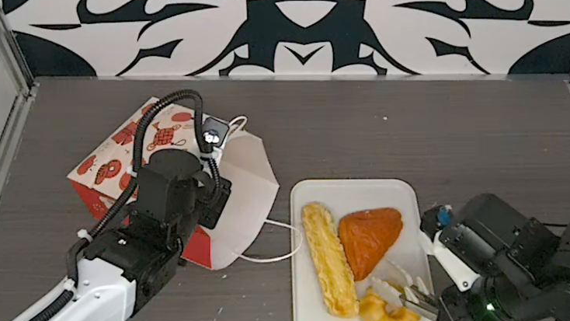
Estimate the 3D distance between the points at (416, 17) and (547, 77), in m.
0.34
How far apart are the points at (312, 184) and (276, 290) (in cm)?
21.4
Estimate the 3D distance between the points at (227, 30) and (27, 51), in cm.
42.4
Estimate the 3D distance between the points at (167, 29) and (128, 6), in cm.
8.6
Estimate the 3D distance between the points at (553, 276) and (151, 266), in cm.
37.7
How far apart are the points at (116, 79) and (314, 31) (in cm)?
43.7
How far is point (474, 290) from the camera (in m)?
0.60
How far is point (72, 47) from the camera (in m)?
1.21
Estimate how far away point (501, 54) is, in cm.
123.3
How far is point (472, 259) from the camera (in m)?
0.53
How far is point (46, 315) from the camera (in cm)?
50.7
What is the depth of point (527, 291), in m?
0.49
